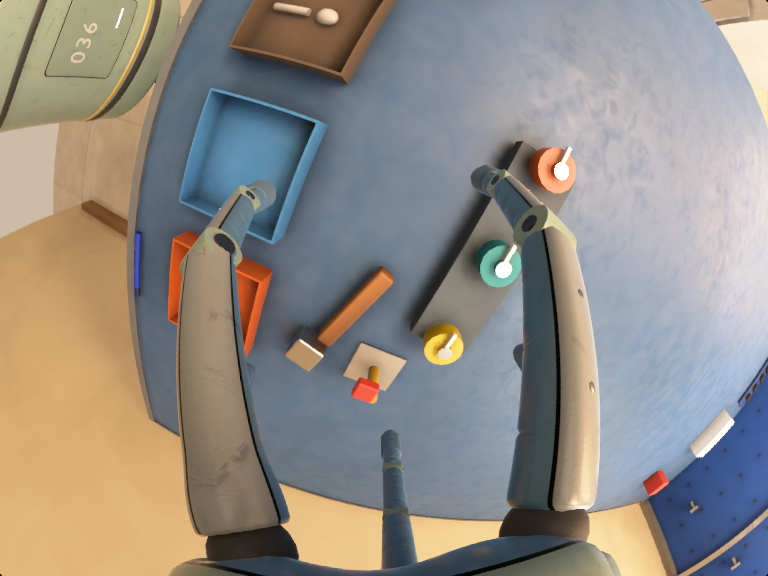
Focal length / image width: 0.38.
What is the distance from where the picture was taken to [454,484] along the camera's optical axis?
1.906 ft

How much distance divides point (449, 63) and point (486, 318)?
30.2cm

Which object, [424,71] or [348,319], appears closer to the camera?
[424,71]

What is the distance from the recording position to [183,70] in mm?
231

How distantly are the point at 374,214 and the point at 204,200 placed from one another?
218 millimetres

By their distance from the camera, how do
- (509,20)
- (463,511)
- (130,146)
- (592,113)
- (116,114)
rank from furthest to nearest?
1. (130,146)
2. (463,511)
3. (116,114)
4. (592,113)
5. (509,20)

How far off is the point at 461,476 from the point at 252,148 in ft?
2.439

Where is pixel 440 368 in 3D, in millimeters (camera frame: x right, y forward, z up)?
(83, 408, -119)

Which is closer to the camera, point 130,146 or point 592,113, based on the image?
point 592,113

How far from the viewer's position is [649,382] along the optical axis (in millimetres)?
433

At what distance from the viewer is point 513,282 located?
31.9 cm

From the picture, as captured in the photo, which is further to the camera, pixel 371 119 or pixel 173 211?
pixel 173 211

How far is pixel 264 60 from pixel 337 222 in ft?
0.716

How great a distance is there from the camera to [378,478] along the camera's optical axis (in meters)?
0.569

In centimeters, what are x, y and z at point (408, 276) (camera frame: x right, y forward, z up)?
(3.0, 34.7, 1.4)

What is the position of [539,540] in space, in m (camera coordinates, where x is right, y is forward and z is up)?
(0.019, 0.022, -0.031)

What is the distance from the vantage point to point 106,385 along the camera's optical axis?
0.562 metres

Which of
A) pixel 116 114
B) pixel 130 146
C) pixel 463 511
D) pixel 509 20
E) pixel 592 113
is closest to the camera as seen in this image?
pixel 509 20

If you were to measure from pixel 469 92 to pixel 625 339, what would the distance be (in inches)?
18.51

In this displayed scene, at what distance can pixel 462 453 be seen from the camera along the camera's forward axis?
513 millimetres

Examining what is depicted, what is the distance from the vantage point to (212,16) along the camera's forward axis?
7.83 inches

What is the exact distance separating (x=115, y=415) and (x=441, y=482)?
3.034 ft

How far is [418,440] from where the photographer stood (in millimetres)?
491
